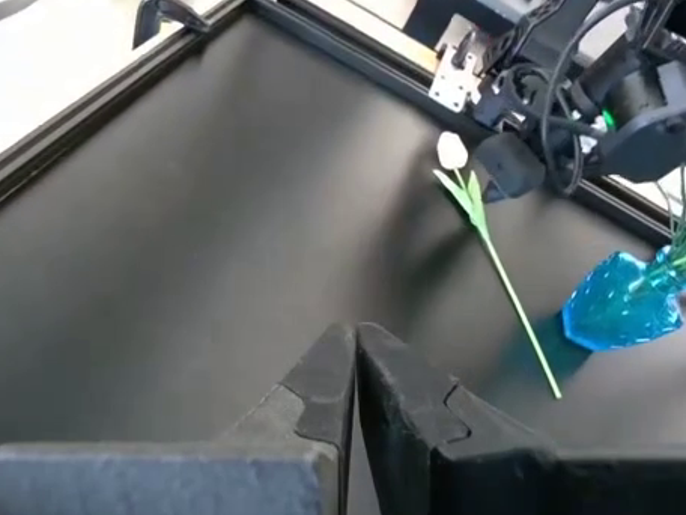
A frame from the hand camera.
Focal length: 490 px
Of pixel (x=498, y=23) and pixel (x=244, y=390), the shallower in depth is pixel (x=244, y=390).
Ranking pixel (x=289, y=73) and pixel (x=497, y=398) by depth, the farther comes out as pixel (x=289, y=73).
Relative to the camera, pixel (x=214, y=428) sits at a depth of thirty-three centimetres.
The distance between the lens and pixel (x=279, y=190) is forty-nine centimetres.
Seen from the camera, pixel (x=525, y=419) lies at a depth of forty-five centimetres.
